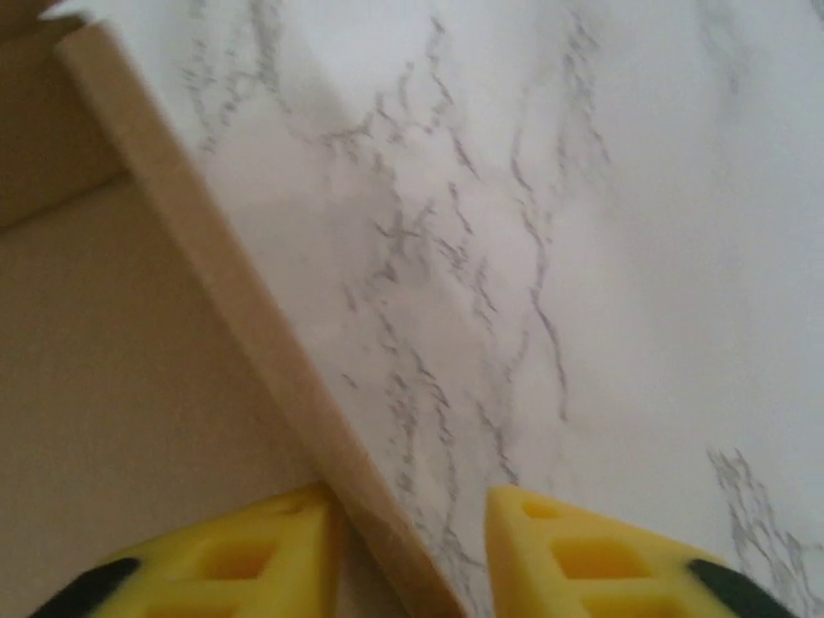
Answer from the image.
How long is a straight line from the fingertips to the cardboard at pixel (156, 370)? Answer: Distance from the claw tips to the cardboard at pixel (156, 370) is estimated at 7 cm.
